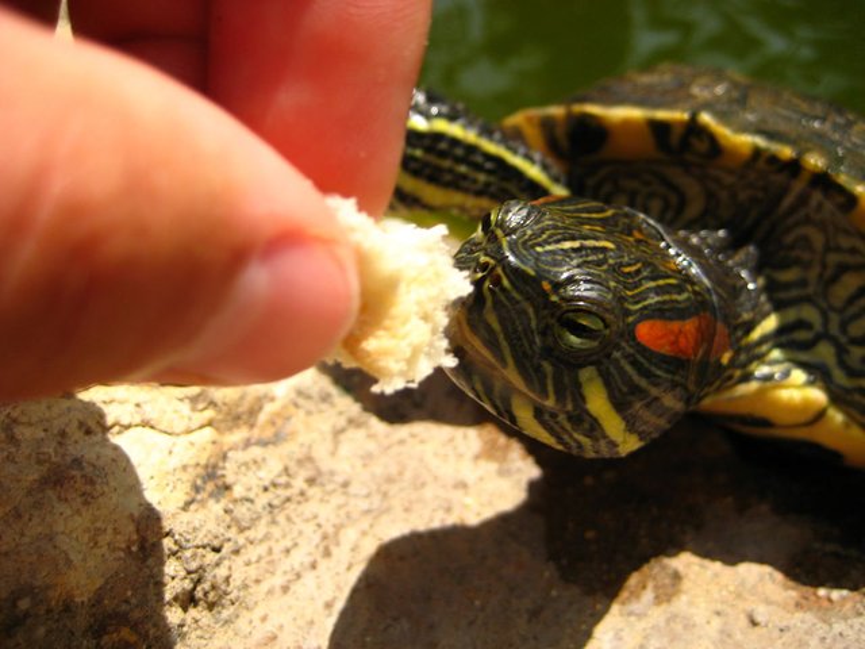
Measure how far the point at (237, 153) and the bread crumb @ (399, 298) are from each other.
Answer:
Around 3.0 cm, point to point.
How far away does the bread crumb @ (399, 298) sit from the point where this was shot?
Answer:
13.6 cm.
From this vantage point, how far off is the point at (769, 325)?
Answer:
I'd say 19.6 cm.
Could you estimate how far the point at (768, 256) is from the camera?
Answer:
Depth: 20.4 cm.
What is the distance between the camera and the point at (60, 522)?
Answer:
Approximately 14.4 cm.
